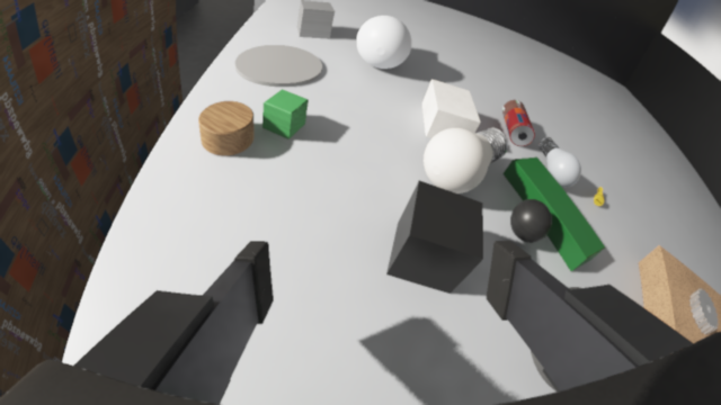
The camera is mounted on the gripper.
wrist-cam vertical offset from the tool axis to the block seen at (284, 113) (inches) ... 2.6 up
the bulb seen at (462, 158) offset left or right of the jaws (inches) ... 2.2 to the right
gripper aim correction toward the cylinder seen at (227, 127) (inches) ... 3.6 to the left / 2.2 up
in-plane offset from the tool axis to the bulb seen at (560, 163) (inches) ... 6.6 to the right / 1.2 up
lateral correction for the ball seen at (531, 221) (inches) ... 4.1 to the right
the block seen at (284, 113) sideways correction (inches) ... 2.3 to the left
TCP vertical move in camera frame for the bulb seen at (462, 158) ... up
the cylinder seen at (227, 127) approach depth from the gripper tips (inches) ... 3.6
